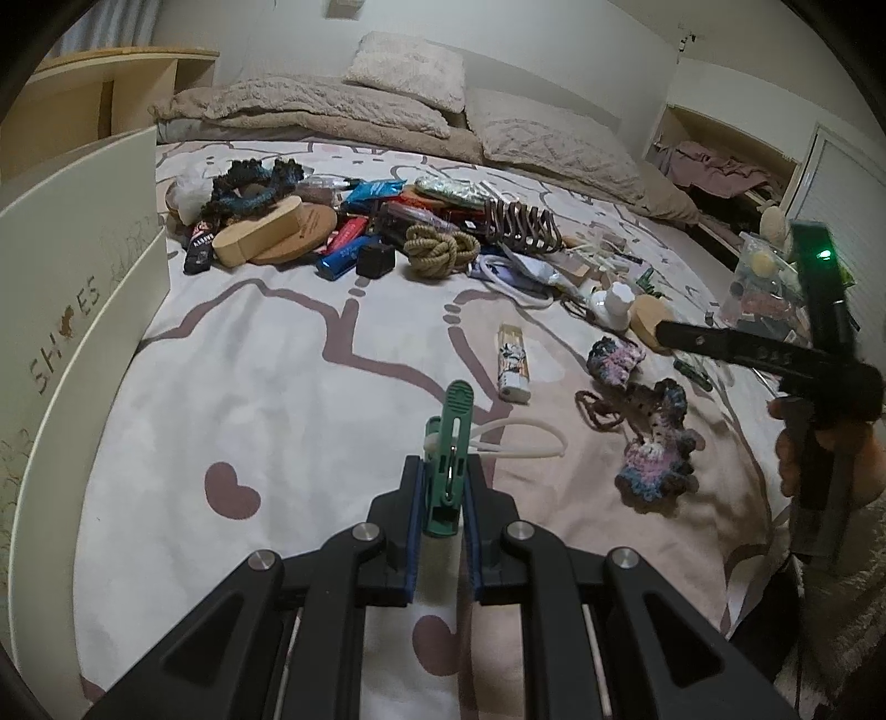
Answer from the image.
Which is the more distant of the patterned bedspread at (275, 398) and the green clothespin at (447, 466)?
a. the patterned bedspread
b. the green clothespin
a. the patterned bedspread
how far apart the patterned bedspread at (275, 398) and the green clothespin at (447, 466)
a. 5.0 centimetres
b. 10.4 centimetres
b. 10.4 centimetres
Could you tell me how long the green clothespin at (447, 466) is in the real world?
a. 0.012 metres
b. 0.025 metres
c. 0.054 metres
c. 0.054 metres
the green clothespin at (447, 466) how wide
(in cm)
1.4 centimetres
